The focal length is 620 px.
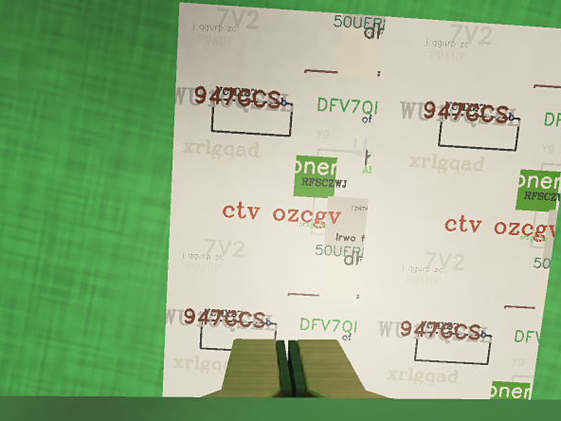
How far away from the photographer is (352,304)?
1.141 feet

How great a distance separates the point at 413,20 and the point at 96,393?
0.875 ft

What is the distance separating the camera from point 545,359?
36.0 centimetres

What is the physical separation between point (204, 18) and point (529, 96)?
0.175 meters

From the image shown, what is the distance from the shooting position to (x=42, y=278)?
336 millimetres

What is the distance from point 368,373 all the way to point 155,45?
0.701ft

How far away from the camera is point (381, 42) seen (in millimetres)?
324

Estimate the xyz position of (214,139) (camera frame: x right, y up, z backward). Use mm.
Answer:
(-35, 37, -328)

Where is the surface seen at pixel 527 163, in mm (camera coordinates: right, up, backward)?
(132, 25, -340)

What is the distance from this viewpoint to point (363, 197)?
0.338m

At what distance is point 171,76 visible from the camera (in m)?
0.322

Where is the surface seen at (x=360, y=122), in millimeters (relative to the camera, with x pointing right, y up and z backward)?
(42, 46, -331)

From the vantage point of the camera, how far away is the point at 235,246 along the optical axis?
0.339m

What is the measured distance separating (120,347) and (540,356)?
0.777ft

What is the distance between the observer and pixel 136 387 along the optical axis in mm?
350

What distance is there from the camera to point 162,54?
31.9cm
